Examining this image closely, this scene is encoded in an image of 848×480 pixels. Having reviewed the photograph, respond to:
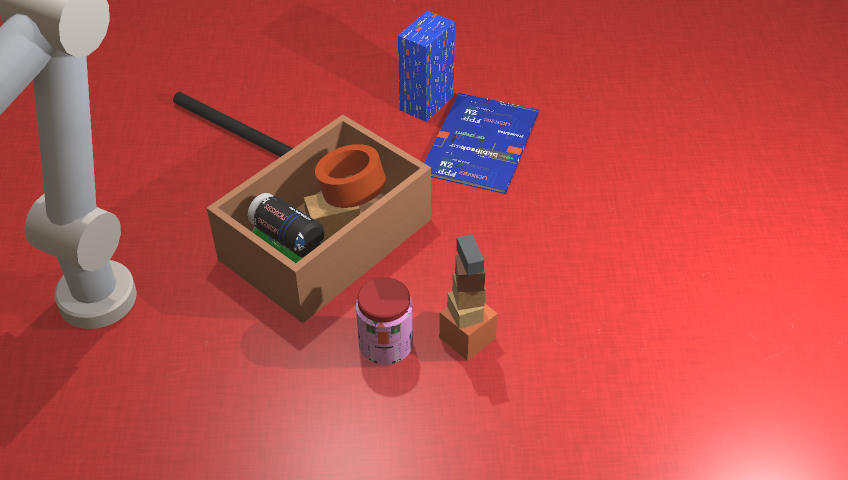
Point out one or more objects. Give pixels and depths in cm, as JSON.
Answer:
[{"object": "jar", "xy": [285, 224], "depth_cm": 158.4}]

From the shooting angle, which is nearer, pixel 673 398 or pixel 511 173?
pixel 673 398

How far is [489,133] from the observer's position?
1.892 m

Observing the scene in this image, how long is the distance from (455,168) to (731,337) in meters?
0.555

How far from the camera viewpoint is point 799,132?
1.907m

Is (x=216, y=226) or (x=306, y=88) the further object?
(x=306, y=88)

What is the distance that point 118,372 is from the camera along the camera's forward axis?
5.049 ft

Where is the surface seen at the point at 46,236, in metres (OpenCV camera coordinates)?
(-0.540, -0.005, 1.480)

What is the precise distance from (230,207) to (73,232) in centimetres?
25.7

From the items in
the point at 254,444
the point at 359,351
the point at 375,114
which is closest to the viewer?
the point at 254,444

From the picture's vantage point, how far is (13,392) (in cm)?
151.5

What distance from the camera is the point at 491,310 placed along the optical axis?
1.540 meters

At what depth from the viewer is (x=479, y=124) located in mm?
1910

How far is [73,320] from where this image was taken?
5.191 feet

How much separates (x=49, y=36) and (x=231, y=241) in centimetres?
44.3

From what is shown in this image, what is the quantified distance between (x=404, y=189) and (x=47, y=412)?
24.60 inches

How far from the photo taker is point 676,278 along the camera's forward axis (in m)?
1.664

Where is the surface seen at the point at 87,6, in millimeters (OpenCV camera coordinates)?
(-425, -295, 1309)
